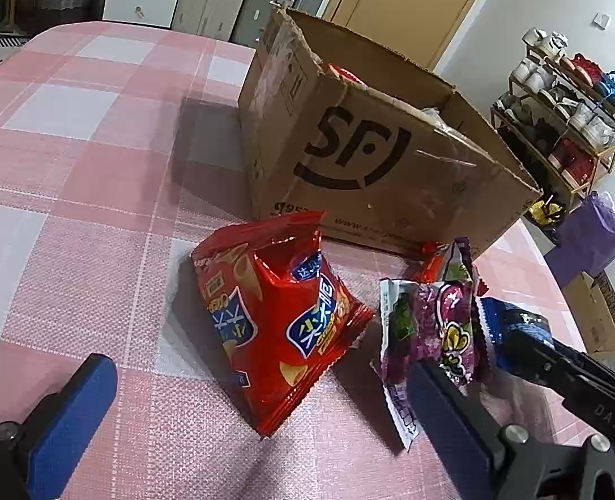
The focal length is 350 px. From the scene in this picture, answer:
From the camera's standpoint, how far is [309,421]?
156mm

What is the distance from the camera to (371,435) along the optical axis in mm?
165

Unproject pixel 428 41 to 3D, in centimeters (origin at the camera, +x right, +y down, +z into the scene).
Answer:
(120.2, -194.7, 271.1)

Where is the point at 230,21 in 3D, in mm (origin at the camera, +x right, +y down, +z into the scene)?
(-414, -1367, 1711)

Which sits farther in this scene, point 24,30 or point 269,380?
point 24,30

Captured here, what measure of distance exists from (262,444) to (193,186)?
6.67 inches

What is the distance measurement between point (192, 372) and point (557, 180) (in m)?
2.26

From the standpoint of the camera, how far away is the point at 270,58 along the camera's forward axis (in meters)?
0.23

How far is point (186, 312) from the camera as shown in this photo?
166 mm

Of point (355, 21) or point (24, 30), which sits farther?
point (355, 21)

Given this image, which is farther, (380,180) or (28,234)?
(380,180)

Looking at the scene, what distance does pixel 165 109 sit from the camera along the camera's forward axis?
27.9 cm

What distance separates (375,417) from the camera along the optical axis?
17.2cm

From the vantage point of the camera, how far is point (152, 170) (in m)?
0.22

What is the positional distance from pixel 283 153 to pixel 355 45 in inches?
7.86

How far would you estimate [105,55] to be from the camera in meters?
0.31

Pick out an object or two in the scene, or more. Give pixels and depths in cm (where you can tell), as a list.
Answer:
- red chips bag [277, 316]: 13.2 cm
- purple candy bag [436, 333]: 17.4 cm
- shoe rack [566, 128]
- open cardboard box [362, 151]: 18.8 cm

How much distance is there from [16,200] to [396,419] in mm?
252
